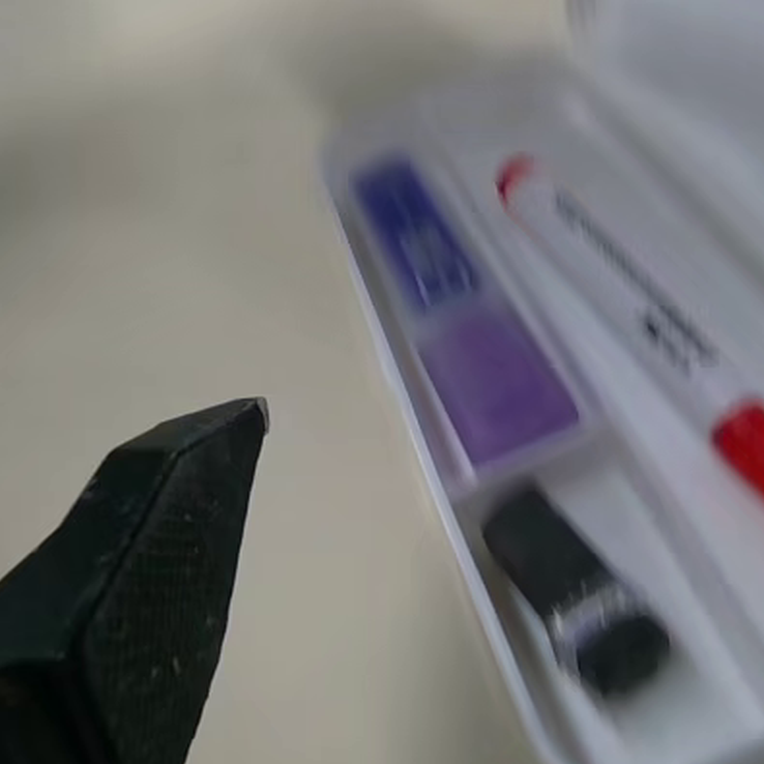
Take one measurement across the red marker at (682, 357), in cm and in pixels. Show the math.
Real size ≈ 1.5 cm
Opposite edges: (657, 380), (705, 338)
Size in pixels = √((705 − 657)² + (380 − 338)²) = 64 px
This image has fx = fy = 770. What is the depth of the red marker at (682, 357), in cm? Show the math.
Depth = focal length × real size ÷ size in pixels = 770 × 1.5 ÷ 64 = 18.0 cm
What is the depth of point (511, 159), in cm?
22.8
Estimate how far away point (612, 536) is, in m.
0.157
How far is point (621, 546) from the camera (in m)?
0.156
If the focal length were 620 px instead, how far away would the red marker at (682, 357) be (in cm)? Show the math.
Depth = focal length × real size ÷ size in pixels = 620 × 1.5 ÷ 64 = 14.5 cm
